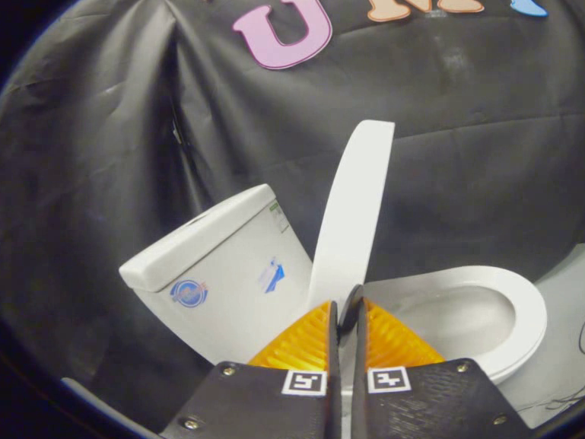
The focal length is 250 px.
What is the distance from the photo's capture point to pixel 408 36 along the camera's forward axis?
0.437 meters

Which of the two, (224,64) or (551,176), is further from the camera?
(224,64)

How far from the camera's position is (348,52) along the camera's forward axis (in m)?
0.533

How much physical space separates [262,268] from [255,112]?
568 mm

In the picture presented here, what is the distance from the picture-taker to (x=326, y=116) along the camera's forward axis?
0.646 metres

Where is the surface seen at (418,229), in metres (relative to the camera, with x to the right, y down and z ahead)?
(0.376, 0.037, 0.680)

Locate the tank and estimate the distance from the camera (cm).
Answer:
(218,267), 35.6 cm

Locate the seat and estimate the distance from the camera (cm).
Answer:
[523,314], 24.6 cm

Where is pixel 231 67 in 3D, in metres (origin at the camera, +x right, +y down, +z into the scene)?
(-0.241, -0.574, 0.679)

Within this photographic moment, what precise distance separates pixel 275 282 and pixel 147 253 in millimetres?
237

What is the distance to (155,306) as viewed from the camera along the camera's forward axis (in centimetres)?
29.8

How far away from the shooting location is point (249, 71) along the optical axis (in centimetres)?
67.1

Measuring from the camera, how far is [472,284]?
1.241ft

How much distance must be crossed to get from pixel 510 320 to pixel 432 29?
817mm

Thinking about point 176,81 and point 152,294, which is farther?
point 176,81

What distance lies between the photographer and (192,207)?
734 mm

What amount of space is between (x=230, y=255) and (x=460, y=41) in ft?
2.606

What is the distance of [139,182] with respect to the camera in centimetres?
59.0

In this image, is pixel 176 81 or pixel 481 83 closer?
pixel 481 83
